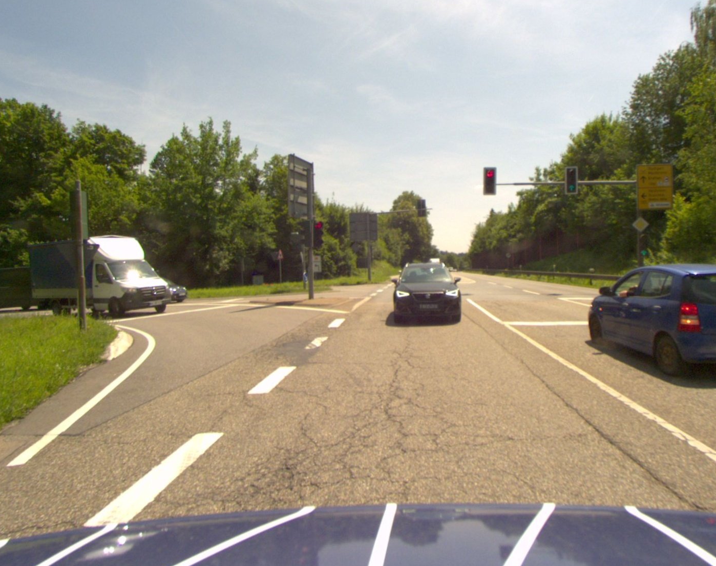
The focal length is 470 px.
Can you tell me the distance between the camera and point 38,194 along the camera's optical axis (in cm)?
5319

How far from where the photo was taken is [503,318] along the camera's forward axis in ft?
41.9

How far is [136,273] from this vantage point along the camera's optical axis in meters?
19.8

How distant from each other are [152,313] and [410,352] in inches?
584

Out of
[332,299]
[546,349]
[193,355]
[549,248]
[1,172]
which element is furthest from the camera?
[1,172]

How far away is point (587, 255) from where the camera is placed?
3832cm

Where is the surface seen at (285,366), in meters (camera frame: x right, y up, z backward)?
(-1.19, -1.42, -8.10)

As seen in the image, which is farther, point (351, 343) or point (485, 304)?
point (485, 304)

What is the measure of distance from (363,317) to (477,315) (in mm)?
3444

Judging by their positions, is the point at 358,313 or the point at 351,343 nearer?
the point at 351,343

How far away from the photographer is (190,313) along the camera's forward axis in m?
18.9

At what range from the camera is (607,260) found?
109 ft

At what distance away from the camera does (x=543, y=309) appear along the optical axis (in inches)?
579

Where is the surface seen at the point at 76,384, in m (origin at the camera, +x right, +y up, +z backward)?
(-4.22, -1.53, -7.46)

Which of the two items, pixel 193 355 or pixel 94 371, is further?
pixel 193 355

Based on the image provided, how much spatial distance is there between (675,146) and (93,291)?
121ft

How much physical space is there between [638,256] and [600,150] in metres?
13.8

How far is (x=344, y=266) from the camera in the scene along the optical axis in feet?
200

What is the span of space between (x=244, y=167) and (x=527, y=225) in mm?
32790

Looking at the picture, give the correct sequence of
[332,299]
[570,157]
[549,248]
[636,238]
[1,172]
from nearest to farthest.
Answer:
[332,299], [636,238], [570,157], [549,248], [1,172]

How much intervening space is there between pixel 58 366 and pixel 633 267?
30413 millimetres

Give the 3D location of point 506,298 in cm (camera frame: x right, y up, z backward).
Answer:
(636, -66, -1937)

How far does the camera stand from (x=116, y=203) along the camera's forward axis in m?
44.4
